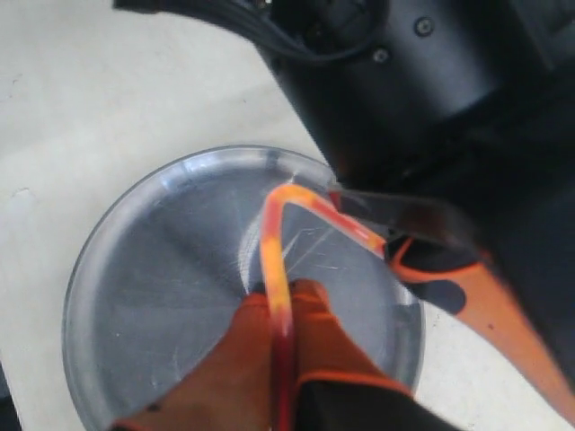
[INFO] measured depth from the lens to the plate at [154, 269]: 32.9 centimetres.
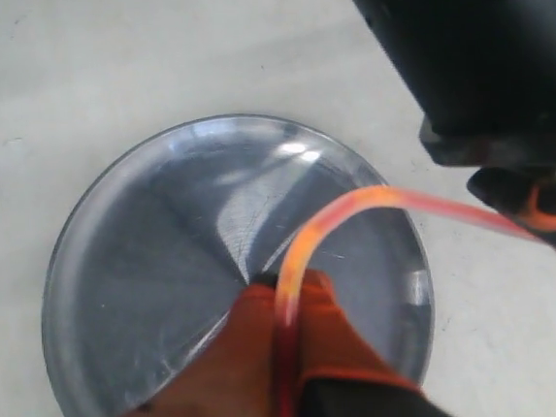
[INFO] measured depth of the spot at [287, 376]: 9.9 centimetres.
